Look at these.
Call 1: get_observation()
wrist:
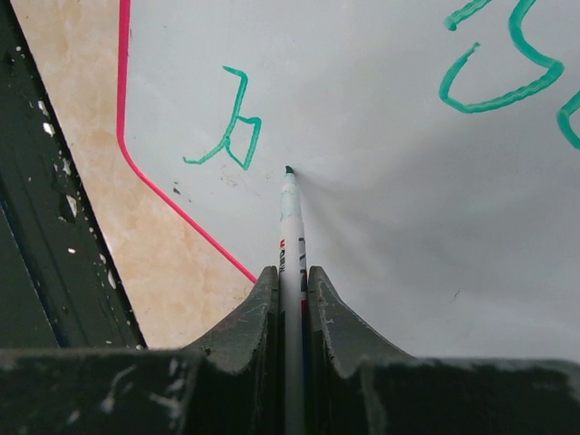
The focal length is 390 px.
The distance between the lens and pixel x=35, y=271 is 32 cm.
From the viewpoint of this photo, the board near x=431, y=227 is 15 cm away.
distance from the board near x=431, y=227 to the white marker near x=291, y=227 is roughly 6 cm
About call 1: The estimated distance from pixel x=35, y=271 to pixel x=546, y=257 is 35 cm.
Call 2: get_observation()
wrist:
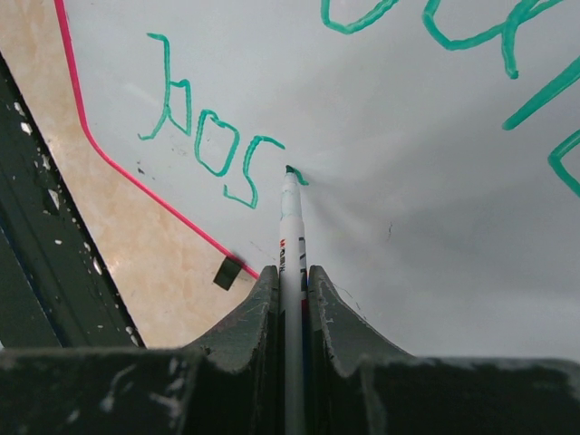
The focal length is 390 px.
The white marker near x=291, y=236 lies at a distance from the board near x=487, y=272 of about 8 cm.
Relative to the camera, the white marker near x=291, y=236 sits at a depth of 15 cm.
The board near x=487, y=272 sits 15 cm from the camera.
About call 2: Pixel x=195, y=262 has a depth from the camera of 31 cm.
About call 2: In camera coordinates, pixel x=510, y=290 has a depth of 15 cm.
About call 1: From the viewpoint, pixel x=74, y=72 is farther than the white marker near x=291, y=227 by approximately 15 cm.
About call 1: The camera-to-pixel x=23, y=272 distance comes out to 32 cm.
